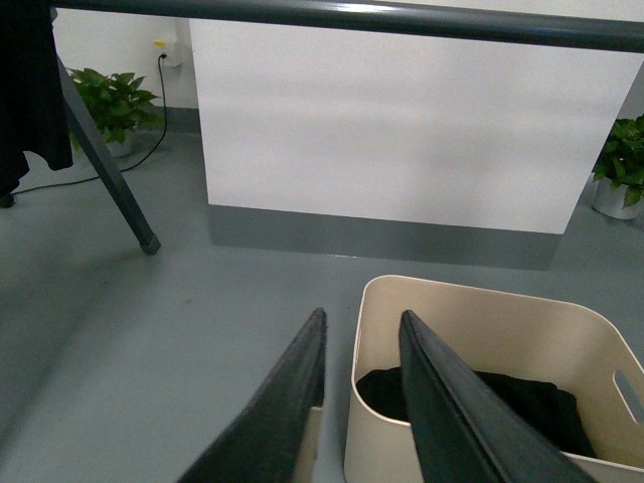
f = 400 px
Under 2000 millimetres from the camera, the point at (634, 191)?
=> Yes
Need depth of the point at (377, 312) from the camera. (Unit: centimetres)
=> 64.4 centimetres
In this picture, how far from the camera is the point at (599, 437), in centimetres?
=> 55.5 centimetres
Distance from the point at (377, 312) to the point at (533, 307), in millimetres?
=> 237 millimetres
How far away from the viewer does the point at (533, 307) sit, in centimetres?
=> 60.9 centimetres
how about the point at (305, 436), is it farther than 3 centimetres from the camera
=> Yes
